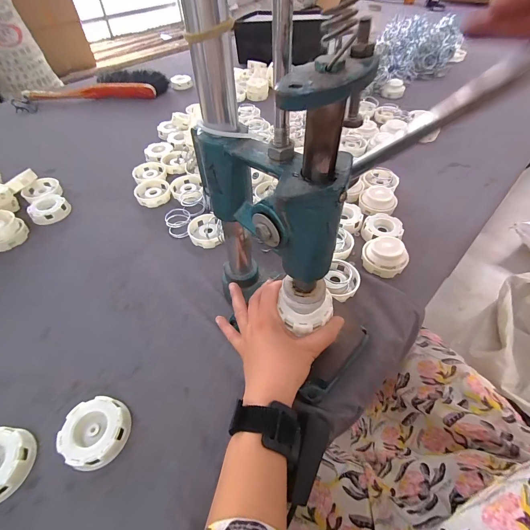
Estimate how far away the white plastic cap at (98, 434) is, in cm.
31.4
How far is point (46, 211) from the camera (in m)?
0.546
